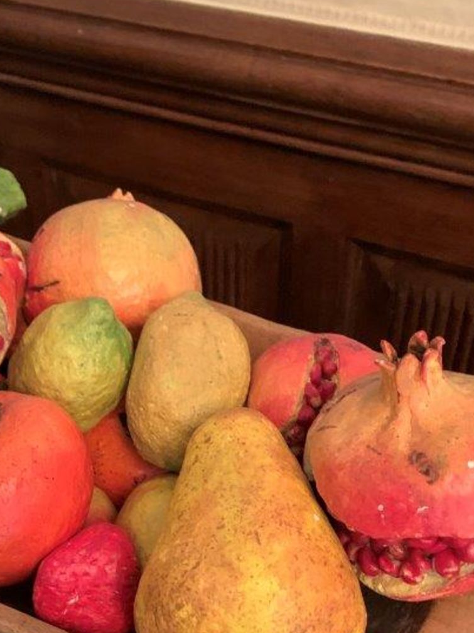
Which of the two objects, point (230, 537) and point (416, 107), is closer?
point (230, 537)

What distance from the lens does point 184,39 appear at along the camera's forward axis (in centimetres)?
91

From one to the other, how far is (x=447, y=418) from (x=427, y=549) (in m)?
0.06

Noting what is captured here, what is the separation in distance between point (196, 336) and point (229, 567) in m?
0.14

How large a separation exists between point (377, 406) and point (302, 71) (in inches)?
20.7

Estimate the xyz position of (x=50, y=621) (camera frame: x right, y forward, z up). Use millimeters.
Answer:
(-89, 407, -145)

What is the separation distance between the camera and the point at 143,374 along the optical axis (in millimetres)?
474

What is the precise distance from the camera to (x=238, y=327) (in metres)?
0.55

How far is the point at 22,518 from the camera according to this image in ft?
1.33

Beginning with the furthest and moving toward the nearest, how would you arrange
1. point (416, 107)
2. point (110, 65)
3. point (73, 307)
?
1. point (110, 65)
2. point (416, 107)
3. point (73, 307)

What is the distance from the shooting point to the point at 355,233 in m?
0.95

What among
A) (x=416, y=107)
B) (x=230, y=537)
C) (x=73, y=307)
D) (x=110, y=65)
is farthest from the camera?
(x=110, y=65)

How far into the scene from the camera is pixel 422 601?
0.41 meters

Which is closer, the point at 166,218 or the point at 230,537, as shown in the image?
the point at 230,537

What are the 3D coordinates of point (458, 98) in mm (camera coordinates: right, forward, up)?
(193, 801, 187)

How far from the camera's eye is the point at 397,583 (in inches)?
15.7

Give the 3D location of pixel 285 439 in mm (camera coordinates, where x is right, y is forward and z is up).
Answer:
(26, 478, -67)

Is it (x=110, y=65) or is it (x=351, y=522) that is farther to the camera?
(x=110, y=65)

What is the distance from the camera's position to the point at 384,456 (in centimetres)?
39

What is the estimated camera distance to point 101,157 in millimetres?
1060

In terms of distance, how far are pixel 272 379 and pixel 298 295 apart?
548 millimetres

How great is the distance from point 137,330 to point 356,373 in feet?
0.44

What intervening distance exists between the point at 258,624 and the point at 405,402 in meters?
0.11
